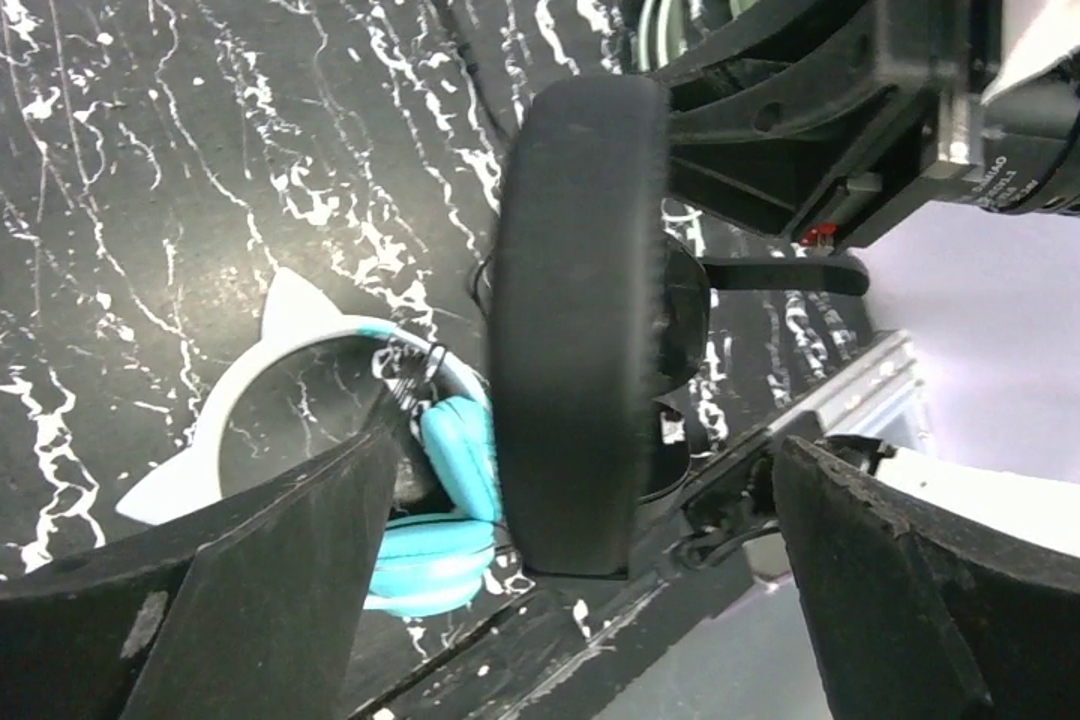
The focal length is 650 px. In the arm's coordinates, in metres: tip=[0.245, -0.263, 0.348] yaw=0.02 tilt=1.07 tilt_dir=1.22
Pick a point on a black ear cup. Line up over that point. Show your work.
Black ear cup: pixel (576, 284)
Where the gripper would land: (579, 443)
Gap right in the image ≈ -0.006 m
Gap up in the image ≈ 0.035 m
Image right, in the arm's axes = (cos(yaw), sin(yaw)) = (cos(0.02), sin(0.02)) = (1.000, 0.020)
Image up, in the arm's axes = (-sin(yaw), cos(yaw)) = (-0.020, 1.000)
Move = gap right × image right + gap up × image up = -0.006 × (1.000, 0.020) + 0.035 × (-0.020, 1.000) = (-0.007, 0.035) m
New position = tip + move = (0.245, -0.263) + (-0.007, 0.035) = (0.238, -0.228) m
Length of the move = √((-0.007)² + 0.035²) = 0.036 m
Lined up already (within 0.02 m)? 0.036 ≥ 0.02, so no
